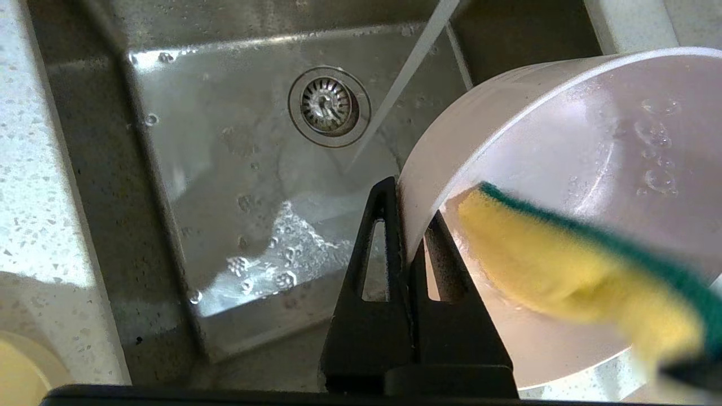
<question>Any idea how wide the drain at pixel 329,106 is?
1. 116 mm
2. 190 mm
3. 311 mm</question>
<answer>1</answer>
<question>How far away from the viewer does the drain at pixel 329,106 sit?
1. 334 mm
2. 520 mm
3. 809 mm
4. 1260 mm</question>
<answer>2</answer>
